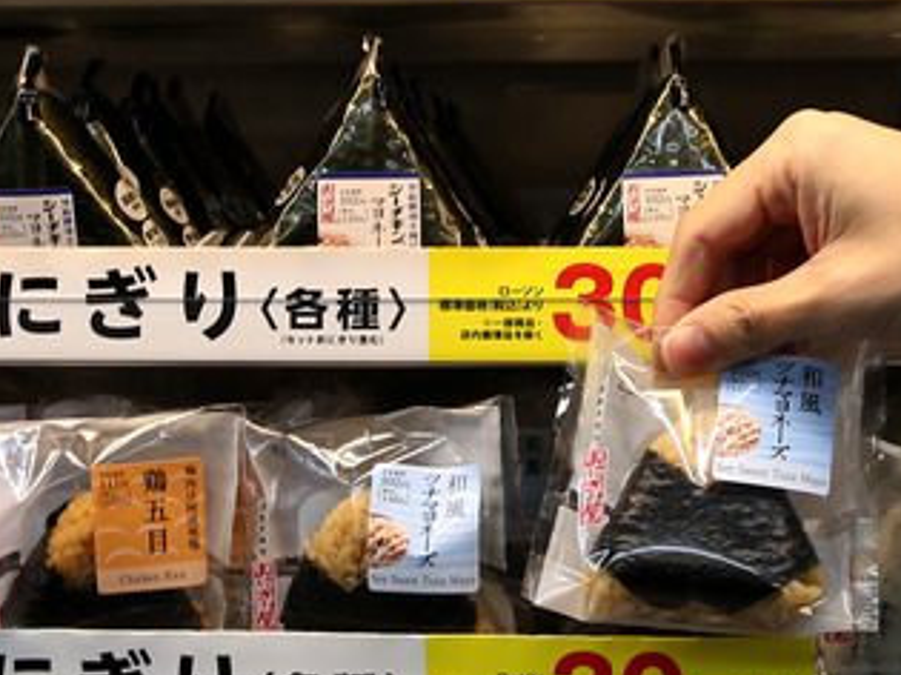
Grasp planning: width of the small product label tag located at column 776, row 424?
4.3 cm.
I'm wondering whether the plastic food package located at column 710, row 493 is less wide than 21 cm.
Yes.
Next: overall length of the black nori seaweed wrapper located at column 699, row 539.
7.8 cm.
